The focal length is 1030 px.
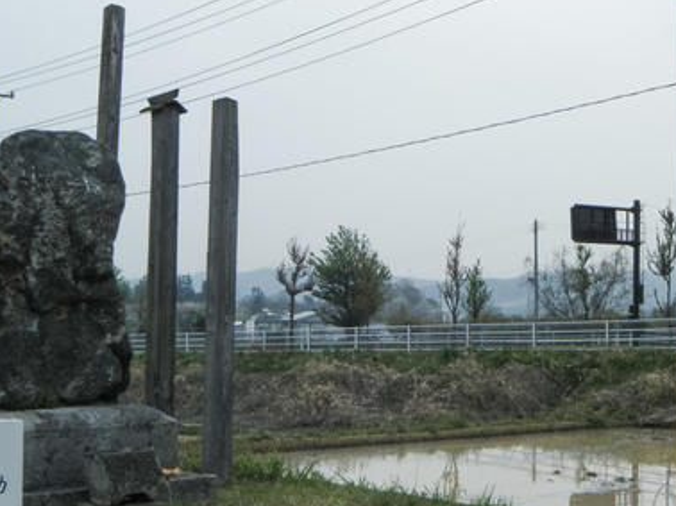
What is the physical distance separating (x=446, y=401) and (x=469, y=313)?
50.9 feet

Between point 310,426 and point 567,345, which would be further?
point 567,345

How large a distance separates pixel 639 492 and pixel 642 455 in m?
3.02

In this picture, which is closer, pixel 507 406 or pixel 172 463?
pixel 172 463

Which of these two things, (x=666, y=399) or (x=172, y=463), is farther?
(x=666, y=399)

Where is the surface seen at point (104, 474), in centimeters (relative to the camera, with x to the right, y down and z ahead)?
(-117, 111, 513)

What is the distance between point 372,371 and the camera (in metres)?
20.0

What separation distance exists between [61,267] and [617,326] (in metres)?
18.3

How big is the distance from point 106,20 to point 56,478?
4.31 metres

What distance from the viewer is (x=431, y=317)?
41.5 meters

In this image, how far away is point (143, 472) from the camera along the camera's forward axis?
5227 mm

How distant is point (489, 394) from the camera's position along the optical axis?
1867 cm

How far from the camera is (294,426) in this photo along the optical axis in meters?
17.8

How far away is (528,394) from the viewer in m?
18.8

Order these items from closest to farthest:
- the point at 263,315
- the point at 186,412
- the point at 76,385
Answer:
the point at 76,385
the point at 186,412
the point at 263,315

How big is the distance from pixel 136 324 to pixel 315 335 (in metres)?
18.2

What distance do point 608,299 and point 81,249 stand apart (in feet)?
113

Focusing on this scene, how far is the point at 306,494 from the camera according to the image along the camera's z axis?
19.5ft

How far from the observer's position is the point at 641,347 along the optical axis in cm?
1988

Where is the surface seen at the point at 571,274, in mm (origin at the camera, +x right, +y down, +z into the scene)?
(8337, 772, 36329)

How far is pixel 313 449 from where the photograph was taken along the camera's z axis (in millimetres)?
14290

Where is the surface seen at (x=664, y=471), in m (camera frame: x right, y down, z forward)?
(3.67, 2.45, 11.29)

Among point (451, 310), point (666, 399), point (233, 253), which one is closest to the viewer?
point (233, 253)
